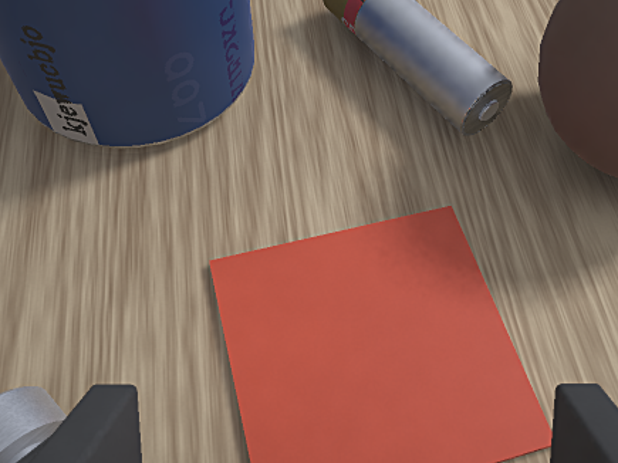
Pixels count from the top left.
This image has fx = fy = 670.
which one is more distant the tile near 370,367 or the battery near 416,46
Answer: the battery
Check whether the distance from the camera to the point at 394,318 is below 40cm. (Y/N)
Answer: Y
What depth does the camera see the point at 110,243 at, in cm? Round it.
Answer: ~19cm
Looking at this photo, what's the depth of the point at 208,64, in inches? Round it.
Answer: ~7in
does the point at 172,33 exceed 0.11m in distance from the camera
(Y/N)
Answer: Y
